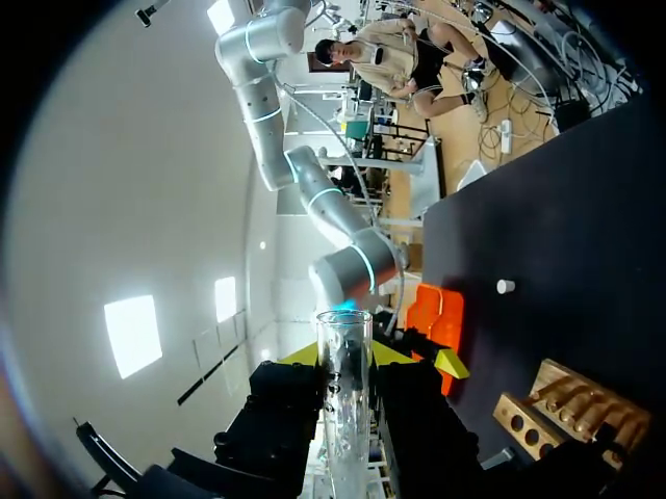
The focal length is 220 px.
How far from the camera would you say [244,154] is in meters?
3.23

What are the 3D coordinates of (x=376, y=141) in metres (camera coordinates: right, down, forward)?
(0.460, -1.700, 2.822)

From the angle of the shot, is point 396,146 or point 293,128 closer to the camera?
point 396,146

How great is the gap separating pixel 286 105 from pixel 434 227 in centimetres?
615.1

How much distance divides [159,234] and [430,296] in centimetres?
215.4

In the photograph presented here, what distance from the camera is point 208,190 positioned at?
2.31m

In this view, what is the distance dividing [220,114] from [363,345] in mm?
3324

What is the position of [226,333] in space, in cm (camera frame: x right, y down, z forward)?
(-175.2, 108.6, 283.6)

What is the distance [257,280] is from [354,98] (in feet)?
13.52

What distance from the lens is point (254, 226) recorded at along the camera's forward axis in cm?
385.0

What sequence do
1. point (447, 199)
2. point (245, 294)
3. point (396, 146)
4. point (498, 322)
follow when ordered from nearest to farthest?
point (498, 322)
point (447, 199)
point (396, 146)
point (245, 294)

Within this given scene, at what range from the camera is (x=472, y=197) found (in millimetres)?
399

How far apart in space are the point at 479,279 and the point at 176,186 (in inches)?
96.73

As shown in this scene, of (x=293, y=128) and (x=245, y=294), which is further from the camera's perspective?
(x=293, y=128)

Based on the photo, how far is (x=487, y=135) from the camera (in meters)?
1.14

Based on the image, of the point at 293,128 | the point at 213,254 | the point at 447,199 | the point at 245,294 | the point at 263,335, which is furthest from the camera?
the point at 293,128

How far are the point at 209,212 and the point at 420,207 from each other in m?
2.59

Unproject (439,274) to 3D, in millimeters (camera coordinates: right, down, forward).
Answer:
(260, 40, 564)

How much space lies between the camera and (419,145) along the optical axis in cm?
235.5

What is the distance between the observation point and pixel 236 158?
298.2cm

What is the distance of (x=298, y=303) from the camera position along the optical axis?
522.6 cm

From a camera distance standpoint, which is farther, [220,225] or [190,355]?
[220,225]

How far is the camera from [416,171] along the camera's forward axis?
226.2 centimetres
